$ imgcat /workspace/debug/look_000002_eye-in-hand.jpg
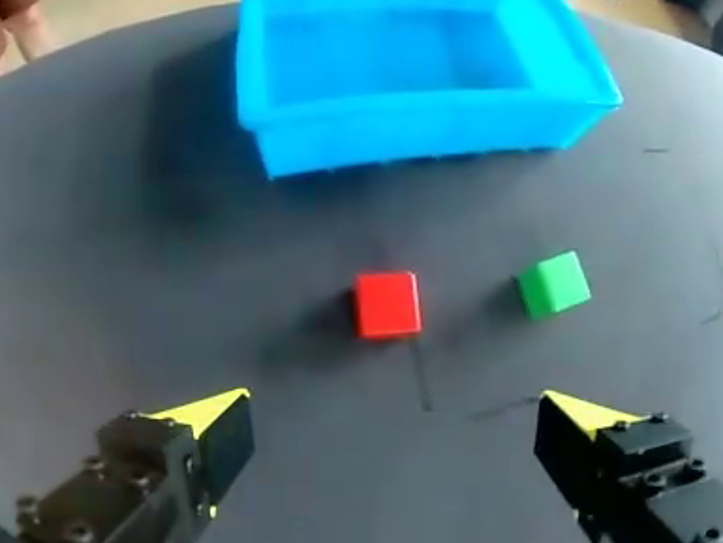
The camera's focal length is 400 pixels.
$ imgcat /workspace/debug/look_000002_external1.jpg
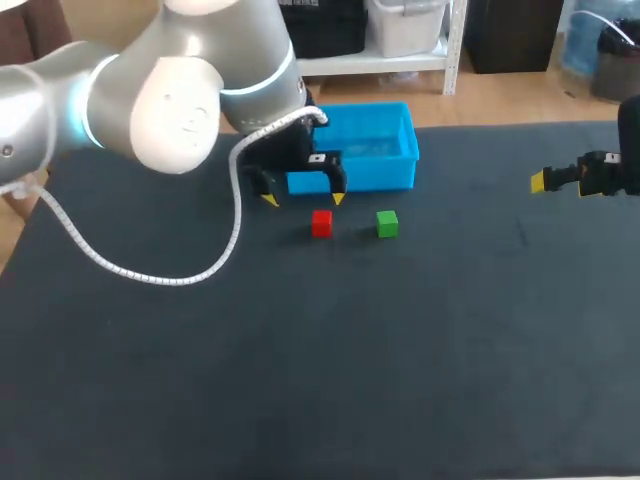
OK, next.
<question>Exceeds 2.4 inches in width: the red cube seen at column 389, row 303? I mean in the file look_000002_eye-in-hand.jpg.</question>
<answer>No.</answer>
